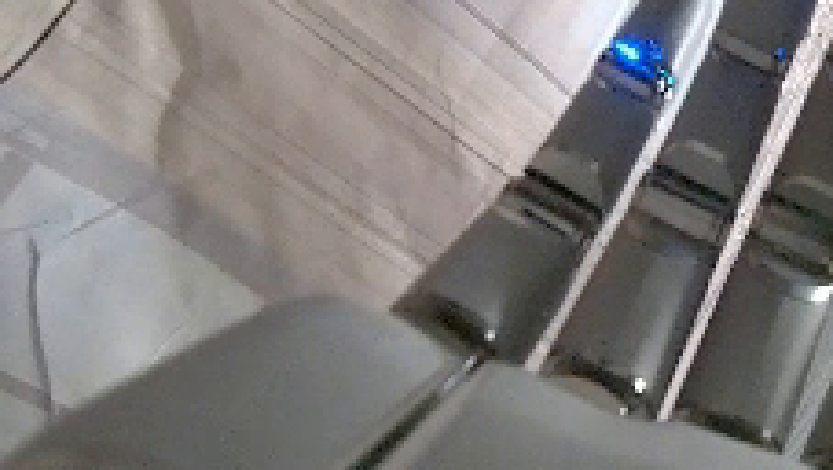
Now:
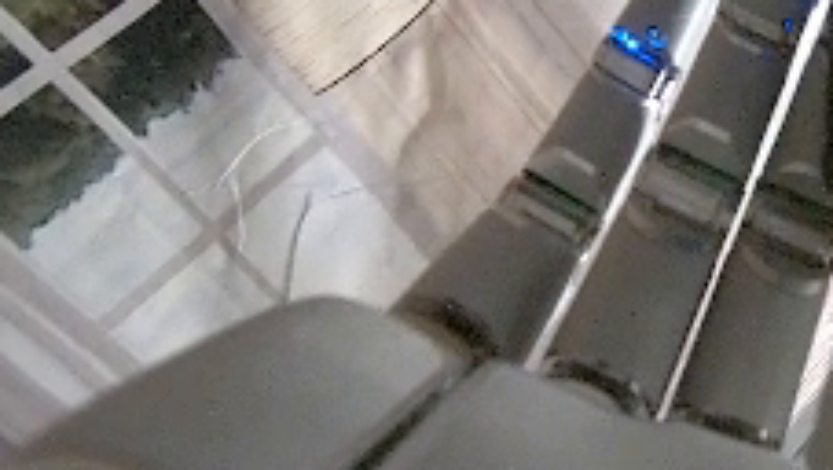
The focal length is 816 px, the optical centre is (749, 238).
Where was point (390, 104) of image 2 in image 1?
[120, 76]
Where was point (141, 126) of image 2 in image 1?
out of view
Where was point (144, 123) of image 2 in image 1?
out of view
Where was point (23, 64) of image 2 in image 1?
out of view
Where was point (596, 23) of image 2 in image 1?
out of view
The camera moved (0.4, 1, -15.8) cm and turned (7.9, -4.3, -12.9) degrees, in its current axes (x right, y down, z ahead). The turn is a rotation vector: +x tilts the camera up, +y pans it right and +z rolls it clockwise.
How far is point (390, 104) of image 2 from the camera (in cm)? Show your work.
In image 1: (120, 76)
Lens distortion: small, but non-square pixels can throw off triangulation
Estimated depth: about 56.6 cm
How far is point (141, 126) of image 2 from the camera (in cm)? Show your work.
In image 1: out of view, so can't triangulate
Estimated depth: about 52.0 cm
